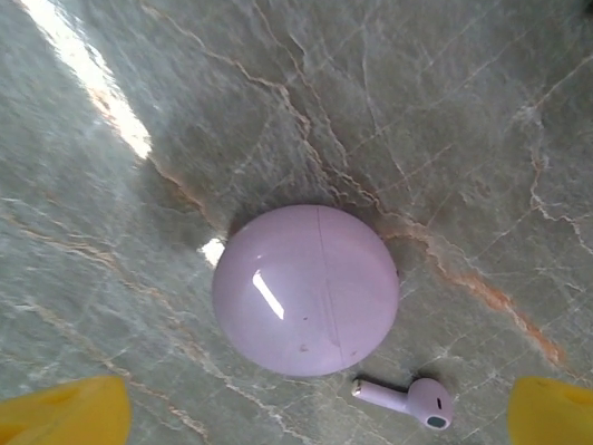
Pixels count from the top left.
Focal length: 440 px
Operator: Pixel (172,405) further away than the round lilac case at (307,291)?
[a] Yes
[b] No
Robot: a
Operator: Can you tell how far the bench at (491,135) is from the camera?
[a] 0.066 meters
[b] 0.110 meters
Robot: b
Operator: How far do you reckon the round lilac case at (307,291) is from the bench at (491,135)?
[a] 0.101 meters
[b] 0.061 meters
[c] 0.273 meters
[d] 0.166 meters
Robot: b
